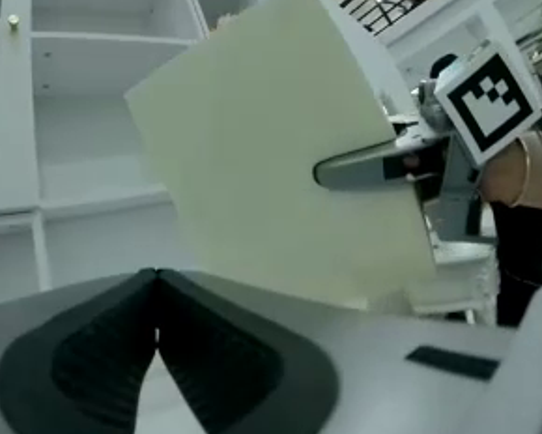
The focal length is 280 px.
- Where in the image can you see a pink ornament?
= Not in frame.
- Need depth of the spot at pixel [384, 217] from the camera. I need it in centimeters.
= 28.3
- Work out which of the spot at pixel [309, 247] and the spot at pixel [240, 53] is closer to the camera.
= spot at pixel [240, 53]
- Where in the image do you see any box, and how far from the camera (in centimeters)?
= [271, 158], 27.7 centimeters
